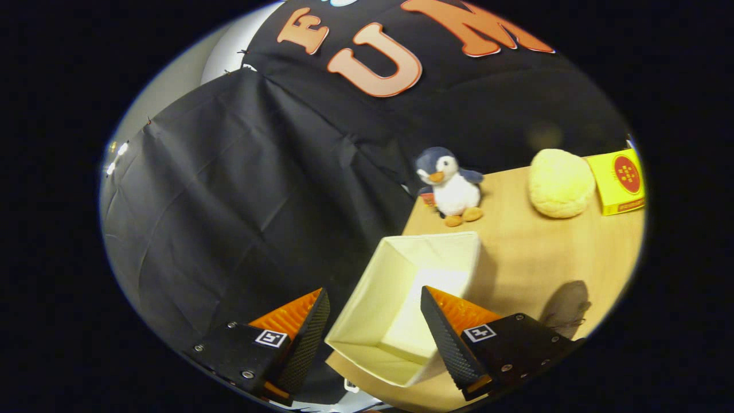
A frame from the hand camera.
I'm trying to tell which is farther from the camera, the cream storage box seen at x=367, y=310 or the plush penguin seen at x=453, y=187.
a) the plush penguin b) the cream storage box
a)
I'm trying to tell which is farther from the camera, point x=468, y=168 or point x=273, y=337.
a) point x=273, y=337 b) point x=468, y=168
b)
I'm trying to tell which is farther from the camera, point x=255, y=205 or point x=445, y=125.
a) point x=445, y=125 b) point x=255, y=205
b)
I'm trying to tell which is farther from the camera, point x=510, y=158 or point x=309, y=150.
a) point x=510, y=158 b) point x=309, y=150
b)
